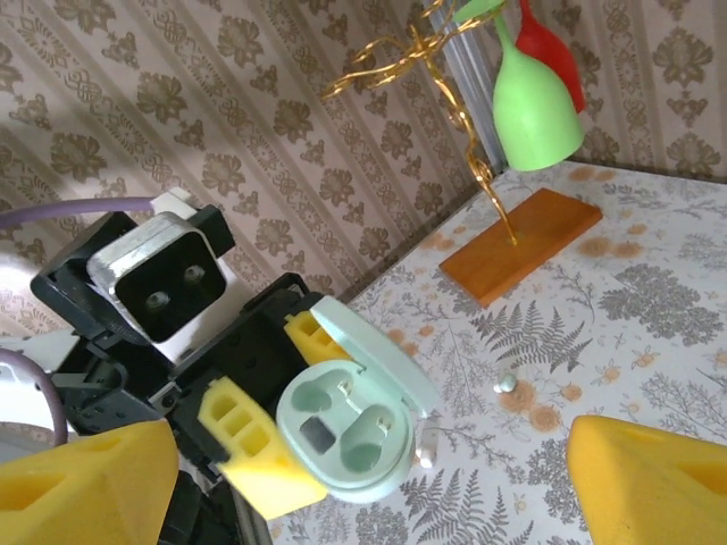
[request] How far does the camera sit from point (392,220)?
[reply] Roughly 86.2 cm
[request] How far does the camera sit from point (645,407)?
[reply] Roughly 41.4 cm
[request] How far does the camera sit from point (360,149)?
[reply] Roughly 78.6 cm
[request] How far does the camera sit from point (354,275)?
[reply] Roughly 86.6 cm
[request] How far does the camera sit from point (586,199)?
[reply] Roughly 66.3 cm
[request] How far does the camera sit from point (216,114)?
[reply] Roughly 66.8 cm
